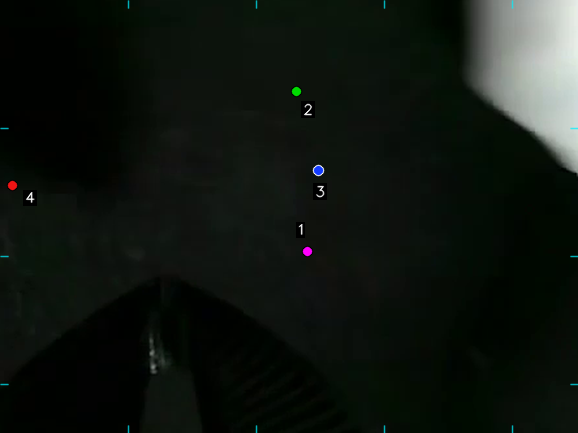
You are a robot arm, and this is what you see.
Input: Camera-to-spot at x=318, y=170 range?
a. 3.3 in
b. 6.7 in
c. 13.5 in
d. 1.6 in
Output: b. 6.7 in
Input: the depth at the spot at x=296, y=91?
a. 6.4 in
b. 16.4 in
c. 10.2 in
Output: a. 6.4 in
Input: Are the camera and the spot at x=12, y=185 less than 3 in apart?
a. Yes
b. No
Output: b. No
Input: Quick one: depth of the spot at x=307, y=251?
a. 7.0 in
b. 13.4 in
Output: a. 7.0 in
